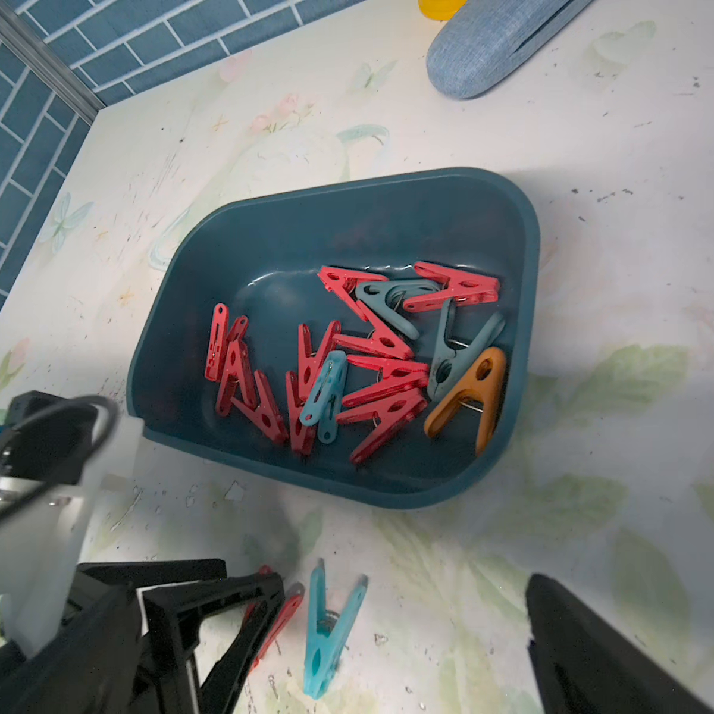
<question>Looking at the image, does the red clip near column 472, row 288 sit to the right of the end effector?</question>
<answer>Yes.</answer>
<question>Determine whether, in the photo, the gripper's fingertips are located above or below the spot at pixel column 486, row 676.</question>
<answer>Above.</answer>
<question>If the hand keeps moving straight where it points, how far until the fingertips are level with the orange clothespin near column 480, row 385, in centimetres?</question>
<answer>12.7 centimetres.</answer>
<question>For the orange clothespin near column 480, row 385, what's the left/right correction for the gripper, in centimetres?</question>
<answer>8.4 centimetres right.</answer>
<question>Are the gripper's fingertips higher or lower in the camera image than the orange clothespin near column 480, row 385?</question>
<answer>Lower.</answer>
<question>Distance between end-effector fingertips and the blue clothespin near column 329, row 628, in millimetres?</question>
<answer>152 millimetres.</answer>
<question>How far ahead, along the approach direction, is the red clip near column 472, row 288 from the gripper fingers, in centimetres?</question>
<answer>17.6 centimetres.</answer>
